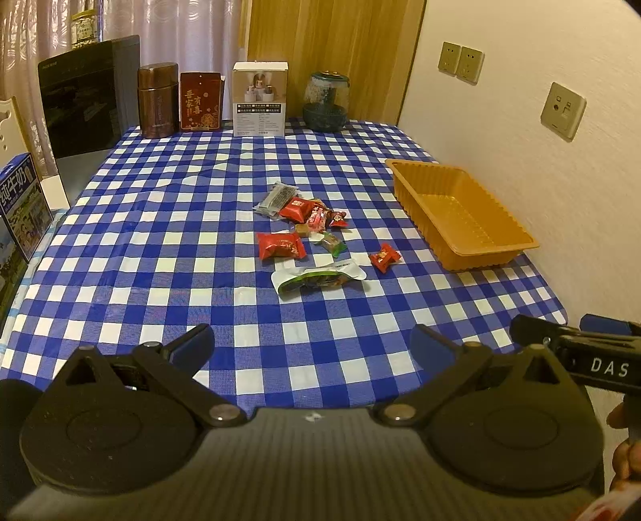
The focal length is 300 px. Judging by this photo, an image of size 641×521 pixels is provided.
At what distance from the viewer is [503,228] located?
0.48 meters

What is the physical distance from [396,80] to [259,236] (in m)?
0.75

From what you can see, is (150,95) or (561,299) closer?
(561,299)

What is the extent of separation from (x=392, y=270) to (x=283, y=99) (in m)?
0.51

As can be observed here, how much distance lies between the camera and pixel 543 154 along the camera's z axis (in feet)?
1.38

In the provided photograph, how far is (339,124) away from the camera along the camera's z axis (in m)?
0.78

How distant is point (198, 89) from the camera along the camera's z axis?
2.077 feet

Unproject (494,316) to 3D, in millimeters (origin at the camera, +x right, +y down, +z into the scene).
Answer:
(265, 92, 369)

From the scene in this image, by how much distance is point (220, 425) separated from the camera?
5.5 centimetres

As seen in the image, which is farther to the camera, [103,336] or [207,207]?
[207,207]

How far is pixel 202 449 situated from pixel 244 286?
0.33m

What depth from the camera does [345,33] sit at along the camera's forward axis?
683 millimetres

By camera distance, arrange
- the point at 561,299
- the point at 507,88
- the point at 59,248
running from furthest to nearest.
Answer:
the point at 507,88 > the point at 561,299 > the point at 59,248

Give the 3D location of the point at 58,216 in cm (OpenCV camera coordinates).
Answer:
(-96.1, -14.0, 82.3)

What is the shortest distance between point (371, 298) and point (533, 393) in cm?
32.3

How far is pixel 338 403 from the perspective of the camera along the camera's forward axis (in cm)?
27.0

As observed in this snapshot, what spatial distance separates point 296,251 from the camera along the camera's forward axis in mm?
408

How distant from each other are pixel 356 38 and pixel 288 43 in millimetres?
201

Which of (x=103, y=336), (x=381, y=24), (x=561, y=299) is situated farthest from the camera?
(x=381, y=24)

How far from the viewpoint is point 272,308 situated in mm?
349

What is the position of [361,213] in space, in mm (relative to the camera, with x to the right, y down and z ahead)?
(88, -71, 519)

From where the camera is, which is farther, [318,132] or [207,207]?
[318,132]

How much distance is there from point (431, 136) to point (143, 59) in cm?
151.1
